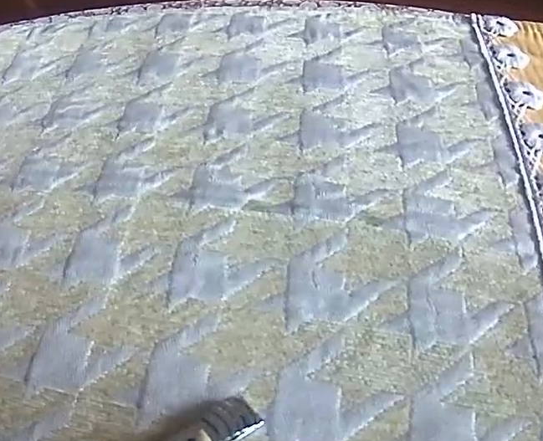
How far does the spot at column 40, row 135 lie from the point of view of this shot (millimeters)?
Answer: 298 millimeters
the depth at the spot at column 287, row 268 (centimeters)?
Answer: 22.9 centimeters
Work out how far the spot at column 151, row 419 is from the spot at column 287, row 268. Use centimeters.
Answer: 7.5 centimeters
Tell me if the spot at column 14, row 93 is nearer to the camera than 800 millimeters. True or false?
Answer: true
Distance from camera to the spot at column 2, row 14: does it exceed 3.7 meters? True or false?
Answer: false
